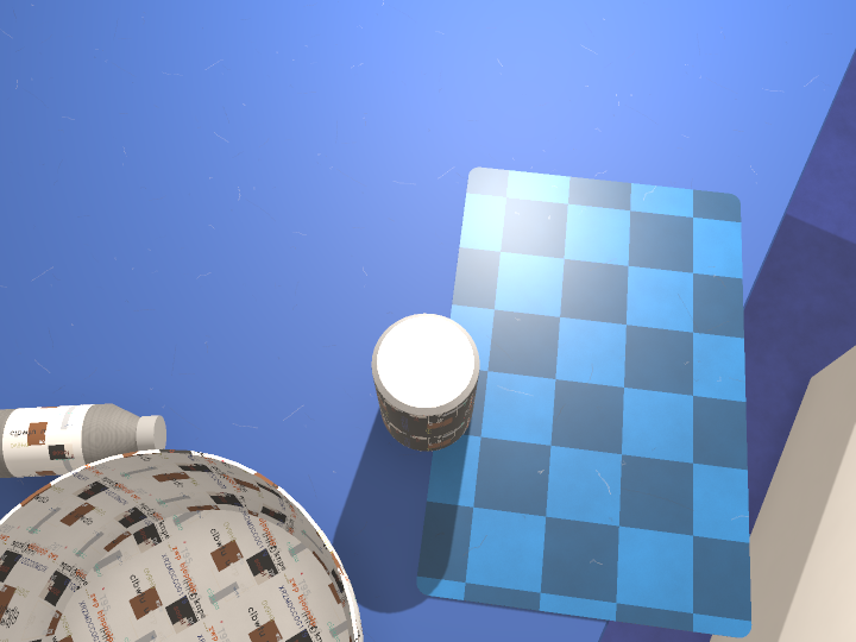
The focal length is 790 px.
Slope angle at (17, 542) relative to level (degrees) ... 88
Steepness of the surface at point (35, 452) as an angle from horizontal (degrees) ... 33
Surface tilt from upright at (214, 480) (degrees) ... 7
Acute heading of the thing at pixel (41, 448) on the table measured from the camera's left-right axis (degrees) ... 3
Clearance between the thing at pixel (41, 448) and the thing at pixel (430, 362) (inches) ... 7
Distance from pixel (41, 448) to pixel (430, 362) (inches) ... 12
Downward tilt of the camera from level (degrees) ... 67
